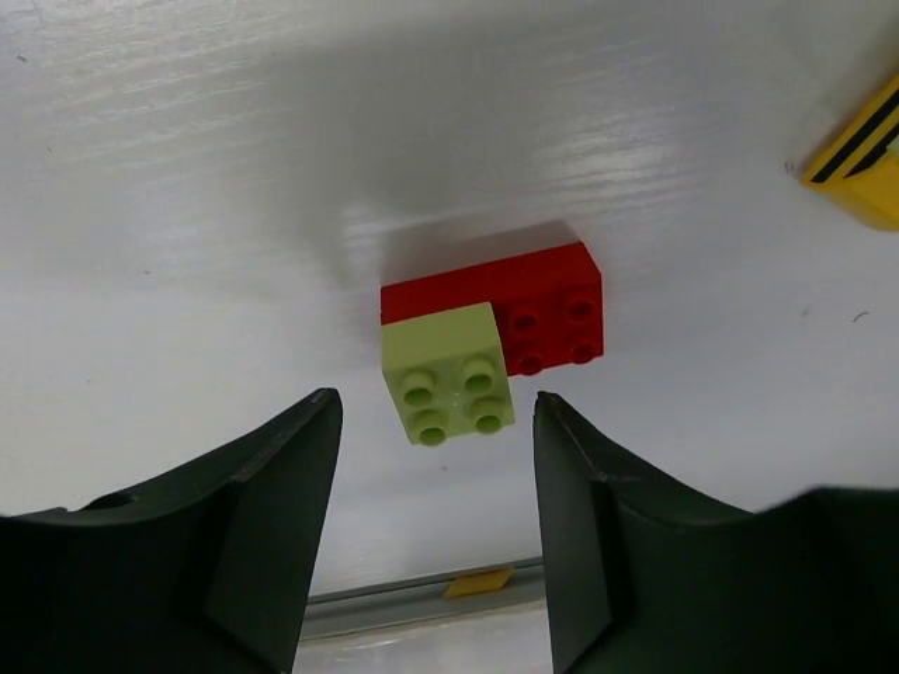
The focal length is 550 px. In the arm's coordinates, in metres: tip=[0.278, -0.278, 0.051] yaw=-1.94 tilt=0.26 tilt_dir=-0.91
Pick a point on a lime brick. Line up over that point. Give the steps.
Lime brick: at (447, 371)
Going straight down, the gripper lands at: (427, 403)
Error right in the picture: about 0.006 m
Error up in the picture: about 0.011 m
Picture right, in the arm's axes = (cos(yaw), sin(yaw)) = (cos(-1.94), sin(-1.94)) = (-0.361, -0.933)
Picture up, in the arm's axes = (-sin(yaw), cos(yaw)) = (0.933, -0.361)
Move = error right * picture right + error up * picture up = 0.006 * (-0.361, -0.933) + 0.011 * (0.933, -0.361) = (0.008, -0.010) m
Goal = tip + move = (0.278, -0.278) + (0.008, -0.010) = (0.286, -0.288) m
Distance to move = sqrt(0.008^2 + (-0.010)^2) = 0.013 m
Already lined up (within 0.02 m)? 0.013 < 0.02, so yes
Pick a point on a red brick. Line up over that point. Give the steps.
Red brick: at (555, 316)
Going straight down, the gripper lands at: (427, 403)
Error right in the picture: about 0.039 m
Error up in the picture: about 0.013 m
Picture right, in the arm's axes = (cos(yaw), sin(yaw)) = (cos(-1.94), sin(-1.94)) = (-0.361, -0.933)
Picture up, in the arm's axes = (-sin(yaw), cos(yaw)) = (0.933, -0.361)
Move = error right * picture right + error up * picture up = 0.039 * (-0.361, -0.933) + 0.013 * (0.933, -0.361) = (-0.002, -0.041) m
Goal = tip + move = (0.278, -0.278) + (-0.002, -0.041) = (0.276, -0.319) m
Distance to move = sqrt((-0.002)^2 + (-0.041)^2) = 0.041 m
Already lined up (within 0.02 m)? 0.041 >= 0.02, so no
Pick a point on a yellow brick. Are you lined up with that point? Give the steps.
Yellow brick: at (864, 156)
Going straight down, the gripper lands at: (427, 403)
Error right in the picture: about 0.115 m
Error up in the picture: about 0.057 m
Picture right, in the arm's axes = (cos(yaw), sin(yaw)) = (cos(-1.94), sin(-1.94)) = (-0.361, -0.933)
Picture up, in the arm's axes = (-sin(yaw), cos(yaw)) = (0.933, -0.361)
Move = error right * picture right + error up * picture up = 0.115 * (-0.361, -0.933) + 0.057 * (0.933, -0.361) = (0.012, -0.128) m
Goal = tip + move = (0.278, -0.278) + (0.012, -0.128) = (0.290, -0.406) m
Distance to move = sqrt(0.012^2 + (-0.128)^2) = 0.129 m
Lined up (within 0.02 m)? 0.129 >= 0.02, so no
